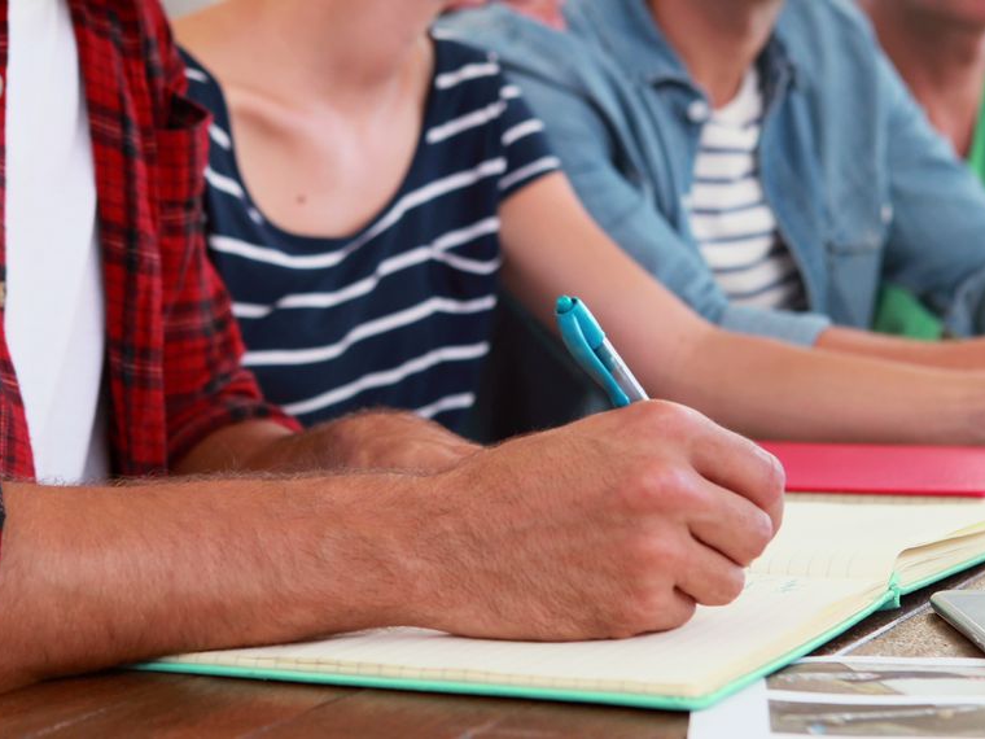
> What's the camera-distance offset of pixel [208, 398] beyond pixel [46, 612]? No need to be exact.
around 42 centimetres
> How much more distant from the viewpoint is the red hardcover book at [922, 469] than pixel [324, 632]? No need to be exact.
around 30 centimetres
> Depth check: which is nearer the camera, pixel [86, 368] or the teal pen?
the teal pen
